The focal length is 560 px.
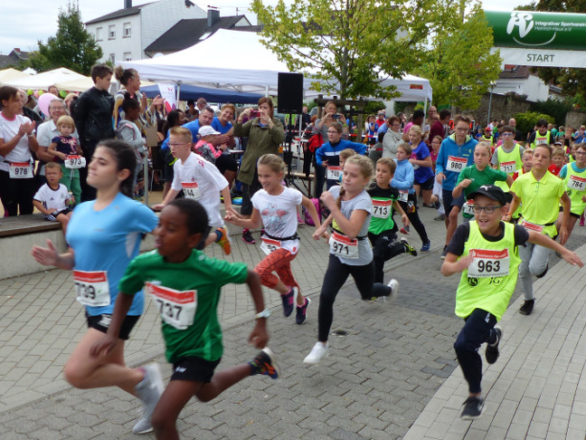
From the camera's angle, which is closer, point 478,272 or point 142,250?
point 478,272

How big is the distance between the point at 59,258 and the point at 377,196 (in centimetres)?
433

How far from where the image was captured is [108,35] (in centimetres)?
6583

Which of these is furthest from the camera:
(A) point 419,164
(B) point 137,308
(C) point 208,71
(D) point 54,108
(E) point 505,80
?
(E) point 505,80

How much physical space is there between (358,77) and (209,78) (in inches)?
145

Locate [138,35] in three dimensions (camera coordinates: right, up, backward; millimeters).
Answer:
(-17386, 20768, -62789)

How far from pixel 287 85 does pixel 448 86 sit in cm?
1265

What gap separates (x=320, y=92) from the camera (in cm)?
1539

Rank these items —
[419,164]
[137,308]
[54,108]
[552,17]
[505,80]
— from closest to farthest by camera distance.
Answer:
[137,308] < [54,108] < [419,164] < [552,17] < [505,80]

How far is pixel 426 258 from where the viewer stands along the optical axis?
9186mm

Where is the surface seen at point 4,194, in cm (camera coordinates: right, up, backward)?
(-409, 37, -795)

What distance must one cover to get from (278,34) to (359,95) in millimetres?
2570

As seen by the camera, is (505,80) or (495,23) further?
(505,80)

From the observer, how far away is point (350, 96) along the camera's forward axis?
14.1 metres

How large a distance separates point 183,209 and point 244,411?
1.89 metres

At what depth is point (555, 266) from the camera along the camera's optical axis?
8.89 meters

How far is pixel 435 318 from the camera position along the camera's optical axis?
6269 mm

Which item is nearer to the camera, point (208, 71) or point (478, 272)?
point (478, 272)

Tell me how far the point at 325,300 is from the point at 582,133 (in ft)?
81.1

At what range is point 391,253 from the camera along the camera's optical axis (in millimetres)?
6867

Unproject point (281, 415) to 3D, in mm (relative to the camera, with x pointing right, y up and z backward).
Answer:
(-81, -1401, -4035)

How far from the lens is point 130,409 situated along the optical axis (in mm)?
4055

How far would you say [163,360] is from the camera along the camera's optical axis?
4921 mm
